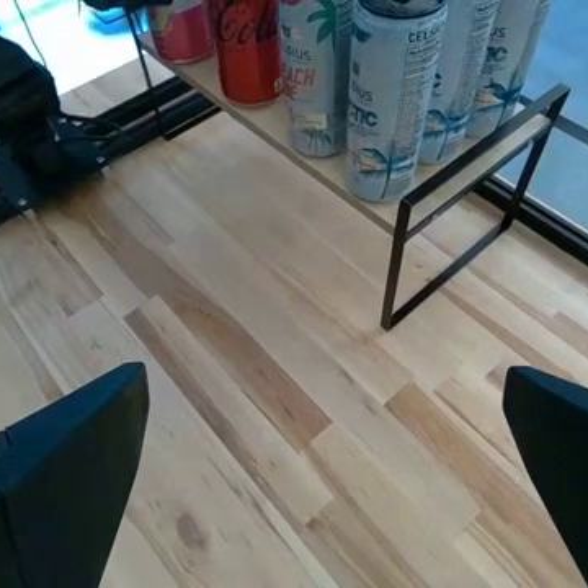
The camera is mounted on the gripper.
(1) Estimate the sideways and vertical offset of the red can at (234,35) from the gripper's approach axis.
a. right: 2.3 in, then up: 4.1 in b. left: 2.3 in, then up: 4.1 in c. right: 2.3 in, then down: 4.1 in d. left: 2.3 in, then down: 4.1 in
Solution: b
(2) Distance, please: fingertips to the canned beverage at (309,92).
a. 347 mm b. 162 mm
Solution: a
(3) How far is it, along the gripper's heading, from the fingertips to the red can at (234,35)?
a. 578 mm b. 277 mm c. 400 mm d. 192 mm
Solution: c
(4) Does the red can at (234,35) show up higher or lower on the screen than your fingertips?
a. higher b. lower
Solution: a
